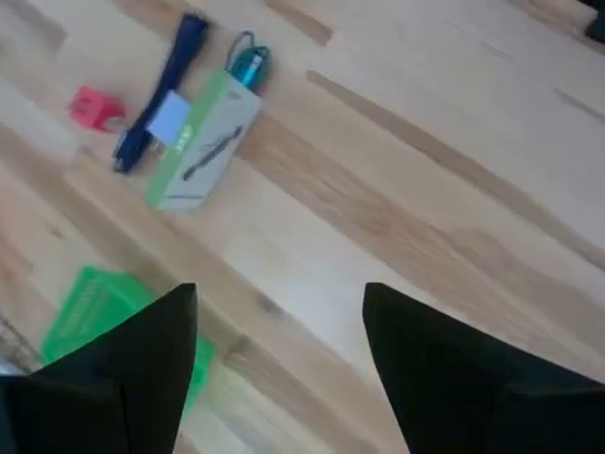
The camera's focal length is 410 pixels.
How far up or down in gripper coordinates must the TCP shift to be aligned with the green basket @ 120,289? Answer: down 122 millimeters
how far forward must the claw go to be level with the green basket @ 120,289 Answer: 234 millimeters
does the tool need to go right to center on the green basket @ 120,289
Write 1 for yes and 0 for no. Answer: 0
